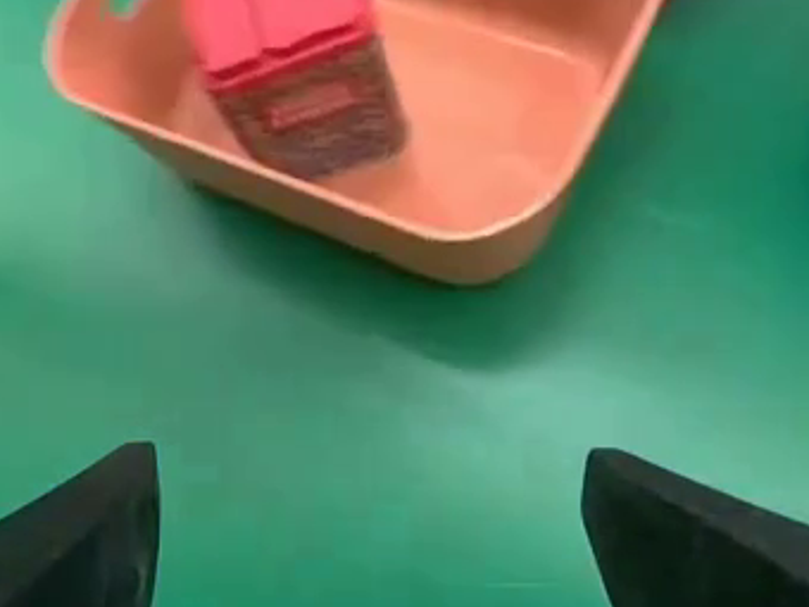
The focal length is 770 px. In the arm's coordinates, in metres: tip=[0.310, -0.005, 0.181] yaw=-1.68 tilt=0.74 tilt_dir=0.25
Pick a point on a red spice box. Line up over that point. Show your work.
Red spice box: at (277, 15)
Going straight down, the gripper lands at: (487, 551)
Offset right in the image ≈ -0.051 m
Offset up in the image ≈ 0.180 m
Image right, in the arm's axes = (cos(yaw), sin(yaw)) = (cos(-1.68), sin(-1.68)) = (-0.109, -0.994)
Image up, in the arm's axes = (-sin(yaw), cos(yaw)) = (0.994, -0.109)
Move = offset right * image right + offset up * image up = -0.051 * (-0.109, -0.994) + 0.180 * (0.994, -0.109) = (0.184, 0.031) m
Goal = tip + move = (0.310, -0.005) + (0.184, 0.031) = (0.494, 0.026) m
Distance to move = sqrt(0.184^2 + 0.031^2) = 0.187 m
Already lined up (within 0.02 m)? 0.187 >= 0.02, so no
